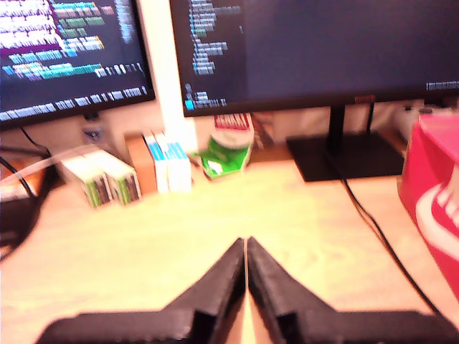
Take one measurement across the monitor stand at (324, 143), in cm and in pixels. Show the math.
True size ~ 18.5 cm
Edges: (288, 146), (383, 139)
Apparent size = sqrt((383 - 288)**2 + (146 - 139)**2) = 95 px
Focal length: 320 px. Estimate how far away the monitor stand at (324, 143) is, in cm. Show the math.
Depth = focal length * true size / apparent size = 320 * 18.5 / 95 = 62.3 cm
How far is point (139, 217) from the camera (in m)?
0.464
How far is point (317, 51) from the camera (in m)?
0.469
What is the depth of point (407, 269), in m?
0.347
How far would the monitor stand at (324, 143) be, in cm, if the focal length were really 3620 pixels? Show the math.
Depth = focal length * true size / apparent size = 3620 * 18.5 / 95 = 704.9 cm
